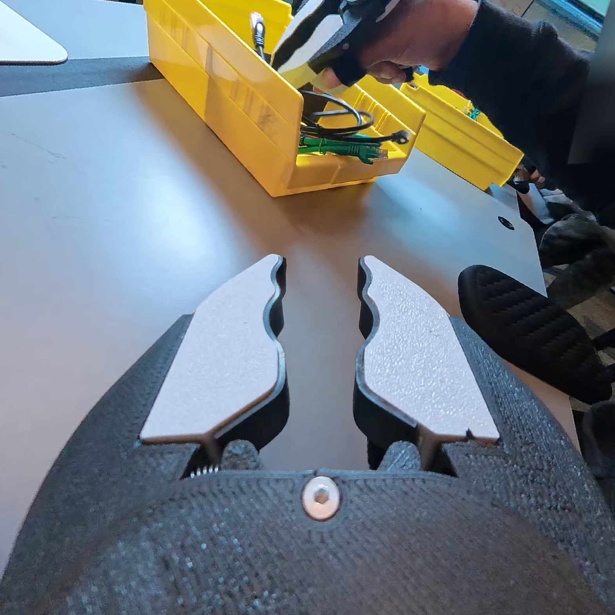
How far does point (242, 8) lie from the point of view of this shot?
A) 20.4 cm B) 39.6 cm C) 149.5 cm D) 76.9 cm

B) 39.6 cm

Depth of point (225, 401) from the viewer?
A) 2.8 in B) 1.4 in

A) 2.8 in

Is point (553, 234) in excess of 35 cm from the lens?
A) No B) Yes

B) Yes

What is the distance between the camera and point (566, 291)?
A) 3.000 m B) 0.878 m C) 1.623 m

B) 0.878 m

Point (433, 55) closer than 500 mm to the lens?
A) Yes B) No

A) Yes

